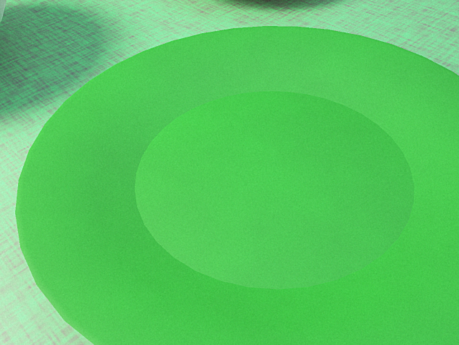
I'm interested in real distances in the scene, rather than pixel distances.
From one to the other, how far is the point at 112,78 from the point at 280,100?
0.111m

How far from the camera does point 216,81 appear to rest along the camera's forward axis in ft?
1.072

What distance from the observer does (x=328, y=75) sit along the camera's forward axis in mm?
323

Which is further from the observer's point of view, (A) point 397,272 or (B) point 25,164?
(B) point 25,164

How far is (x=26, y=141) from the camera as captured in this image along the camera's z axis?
30.2cm

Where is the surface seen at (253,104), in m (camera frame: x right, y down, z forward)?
(0.016, -0.044, 0.313)

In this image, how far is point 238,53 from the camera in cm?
33.9

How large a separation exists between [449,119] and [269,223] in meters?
0.126

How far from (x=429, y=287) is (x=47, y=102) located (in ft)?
0.871

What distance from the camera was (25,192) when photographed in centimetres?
23.9

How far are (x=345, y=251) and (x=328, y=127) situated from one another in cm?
9.3

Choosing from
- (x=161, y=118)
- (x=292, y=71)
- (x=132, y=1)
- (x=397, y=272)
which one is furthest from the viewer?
(x=132, y=1)

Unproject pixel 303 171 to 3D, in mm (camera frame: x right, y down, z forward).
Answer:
(41, -1, 267)

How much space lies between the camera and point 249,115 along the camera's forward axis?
305 mm

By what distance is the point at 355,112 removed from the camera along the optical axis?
302 millimetres

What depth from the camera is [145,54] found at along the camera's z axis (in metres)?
0.330

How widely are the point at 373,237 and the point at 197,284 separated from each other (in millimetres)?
88

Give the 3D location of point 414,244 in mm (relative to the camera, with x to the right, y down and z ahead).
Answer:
(87, 34, 225)

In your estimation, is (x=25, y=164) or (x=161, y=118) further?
(x=161, y=118)

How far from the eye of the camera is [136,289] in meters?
0.207

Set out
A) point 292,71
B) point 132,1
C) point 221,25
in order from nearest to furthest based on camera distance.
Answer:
point 292,71
point 221,25
point 132,1

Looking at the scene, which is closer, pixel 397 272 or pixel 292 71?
pixel 397 272

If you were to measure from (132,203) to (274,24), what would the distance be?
220 millimetres
